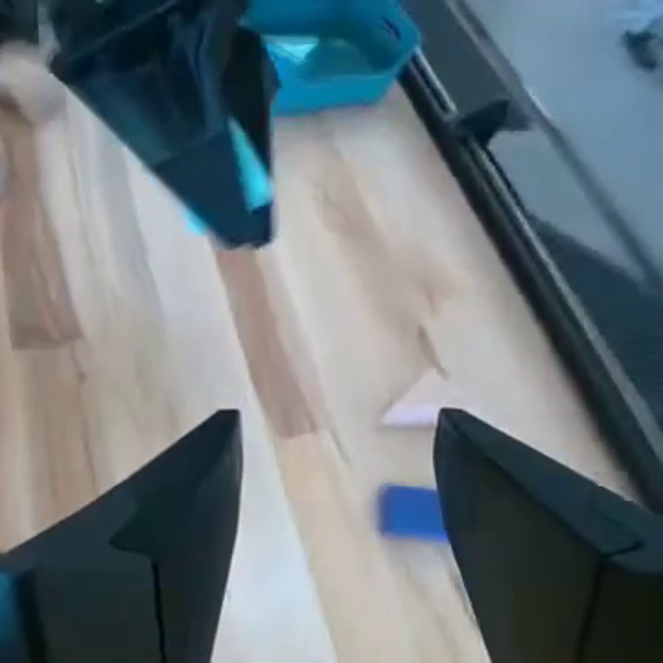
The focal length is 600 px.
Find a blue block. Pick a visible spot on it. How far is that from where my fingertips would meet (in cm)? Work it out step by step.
Where the fingertips would meet: pixel (337, 437), depth ≈ 10.9 cm
Blue block: pixel (407, 503), depth ≈ 33.2 cm
Ahead = object depth - fingertip depth = 33.2 - 10.9 = 22.3 cm
Right of the fingertips ≈ 6.1 cm
Down from the fingertips ≈ 7.5 cm
Total distance = √(ahead² + right² + down²) = √(22.3² + 6.1² + 7.5²) = 24.3 cm
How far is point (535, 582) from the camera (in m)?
0.070
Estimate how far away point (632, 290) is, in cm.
90.1
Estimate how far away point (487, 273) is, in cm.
46.2
